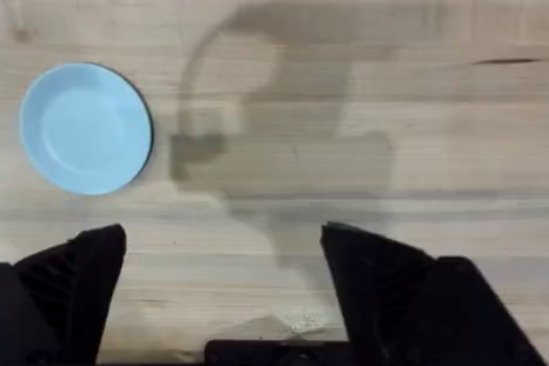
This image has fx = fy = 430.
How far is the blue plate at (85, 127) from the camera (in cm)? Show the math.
Physical size ≈ 11.7 cm
Edge pixels: (19, 128), (152, 128)
Apparent size = 152 − 19 = 133 px
Depth = focal length × physical size ÷ apparent size = 430 × 11.7 ÷ 133 = 37.8 cm
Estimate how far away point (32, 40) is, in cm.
36.1
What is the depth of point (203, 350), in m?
0.451
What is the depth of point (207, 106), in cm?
37.5
